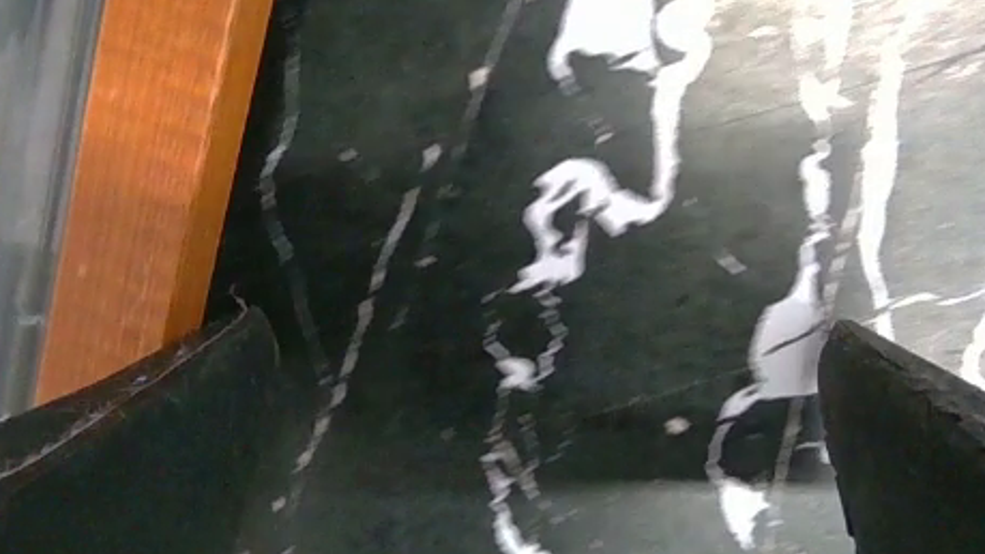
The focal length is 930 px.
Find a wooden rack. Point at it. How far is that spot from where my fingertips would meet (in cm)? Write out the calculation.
Where the fingertips would meet: pixel (537, 341), depth ≈ 14.9 cm
Wooden rack: pixel (185, 48), depth ≈ 12.7 cm
Ahead = object depth - fingertip depth = 12.7 - 14.9 = -2.2 cm
Right of the fingertips ≈ -4.8 cm
Down from the fingertips ≈ -4.3 cm
Distance = √(ahead² + right² + down²) = √((-2.2)² + (-4.8)² + (-4.3)²) = 6.8 cm
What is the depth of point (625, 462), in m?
0.159
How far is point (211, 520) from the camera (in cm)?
12.5
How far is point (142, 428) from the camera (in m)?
0.105
